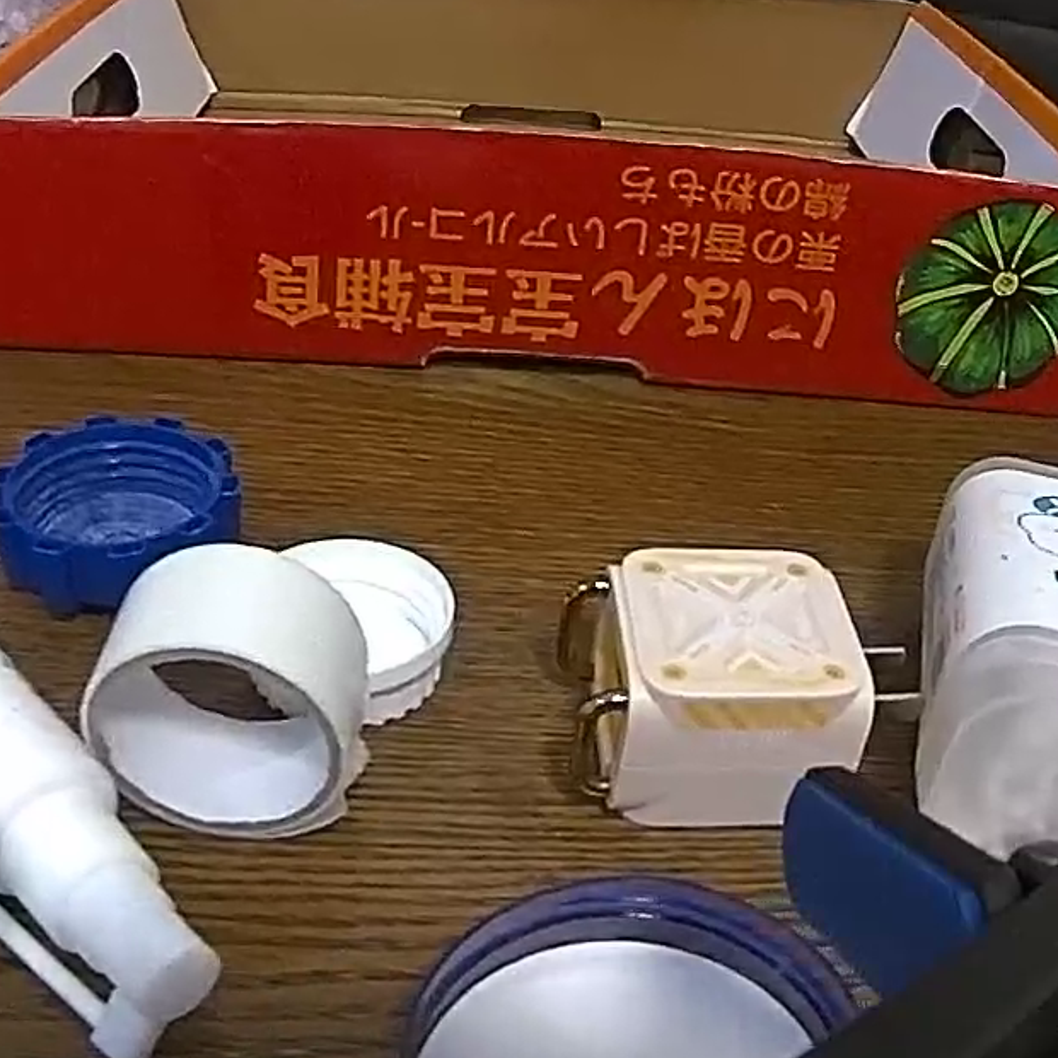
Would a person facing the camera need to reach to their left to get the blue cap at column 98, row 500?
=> No
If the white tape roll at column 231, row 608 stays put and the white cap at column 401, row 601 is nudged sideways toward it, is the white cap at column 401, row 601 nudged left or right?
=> Left
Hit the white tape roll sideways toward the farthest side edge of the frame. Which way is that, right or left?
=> Right
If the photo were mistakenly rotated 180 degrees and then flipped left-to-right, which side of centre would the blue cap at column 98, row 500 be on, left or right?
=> Left
